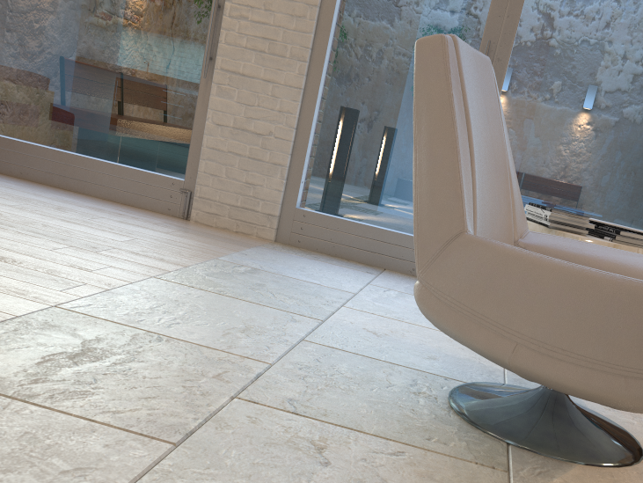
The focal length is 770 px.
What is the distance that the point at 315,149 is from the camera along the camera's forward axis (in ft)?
15.3

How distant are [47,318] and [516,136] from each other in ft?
9.81

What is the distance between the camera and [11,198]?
419cm

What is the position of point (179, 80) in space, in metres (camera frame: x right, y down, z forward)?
(-0.84, -0.94, 4.81)

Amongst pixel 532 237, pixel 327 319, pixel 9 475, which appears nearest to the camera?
pixel 9 475

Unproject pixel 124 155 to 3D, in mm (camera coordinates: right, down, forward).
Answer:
(-1212, -517, 4925)

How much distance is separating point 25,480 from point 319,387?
96 centimetres

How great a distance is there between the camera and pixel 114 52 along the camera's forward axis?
4881 mm

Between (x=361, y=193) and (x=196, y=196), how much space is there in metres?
0.99

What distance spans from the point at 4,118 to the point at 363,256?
2.44 metres

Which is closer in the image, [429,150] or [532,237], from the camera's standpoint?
[429,150]

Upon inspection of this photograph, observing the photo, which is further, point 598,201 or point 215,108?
point 215,108

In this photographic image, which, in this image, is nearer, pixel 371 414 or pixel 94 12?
pixel 371 414

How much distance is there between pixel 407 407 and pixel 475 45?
2.86 meters

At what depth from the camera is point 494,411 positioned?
2.09 m

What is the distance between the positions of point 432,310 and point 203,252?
2.06 metres

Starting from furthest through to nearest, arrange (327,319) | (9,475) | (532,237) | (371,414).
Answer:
(327,319) → (532,237) → (371,414) → (9,475)

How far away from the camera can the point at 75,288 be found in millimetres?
2626

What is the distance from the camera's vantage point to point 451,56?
6.91 feet

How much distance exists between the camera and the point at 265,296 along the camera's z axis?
3.13m

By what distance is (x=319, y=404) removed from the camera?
1.97 meters

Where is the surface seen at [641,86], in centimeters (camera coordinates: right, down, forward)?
(173, -83, 424)

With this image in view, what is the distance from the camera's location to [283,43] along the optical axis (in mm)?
4553
